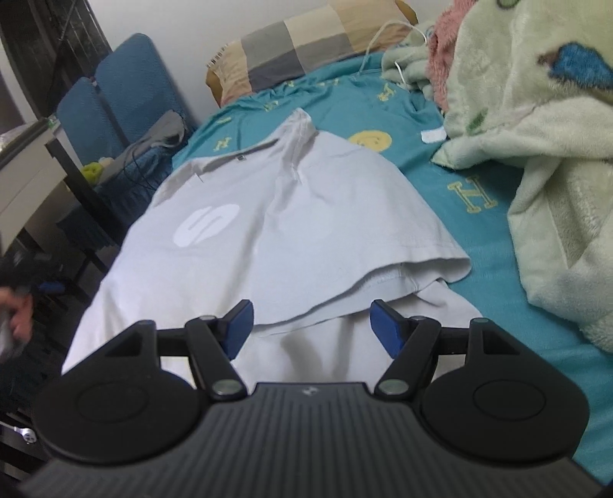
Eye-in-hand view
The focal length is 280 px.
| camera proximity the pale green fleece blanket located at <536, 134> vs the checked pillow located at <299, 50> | The pale green fleece blanket |
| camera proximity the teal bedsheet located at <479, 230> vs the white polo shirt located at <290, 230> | The teal bedsheet |
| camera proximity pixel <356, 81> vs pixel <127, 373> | Pixel <127, 373> |
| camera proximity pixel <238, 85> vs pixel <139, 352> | Pixel <139, 352> |
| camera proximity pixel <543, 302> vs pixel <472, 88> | Pixel <543, 302> |
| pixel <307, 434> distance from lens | 4.2 cm |
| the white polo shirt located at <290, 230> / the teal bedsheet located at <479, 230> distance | 18.0 cm |
